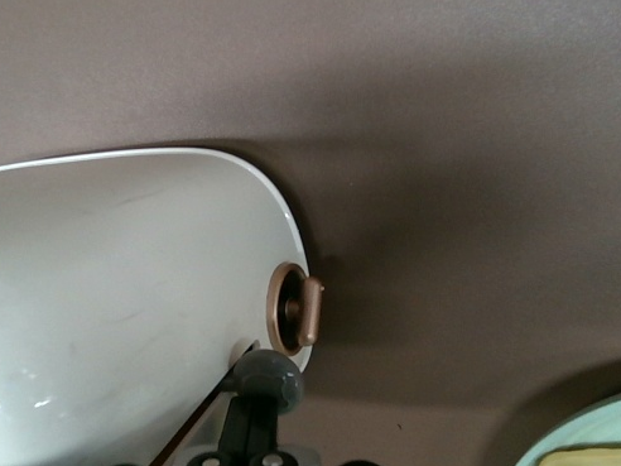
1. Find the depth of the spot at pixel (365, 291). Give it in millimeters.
239 mm
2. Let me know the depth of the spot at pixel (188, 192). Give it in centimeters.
18.5 cm
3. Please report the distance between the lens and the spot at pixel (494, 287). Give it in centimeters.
21.7 cm
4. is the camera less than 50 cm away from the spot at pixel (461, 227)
Yes
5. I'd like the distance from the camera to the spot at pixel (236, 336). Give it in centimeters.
16.8 cm
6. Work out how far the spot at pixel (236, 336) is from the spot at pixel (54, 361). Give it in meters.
0.067 m
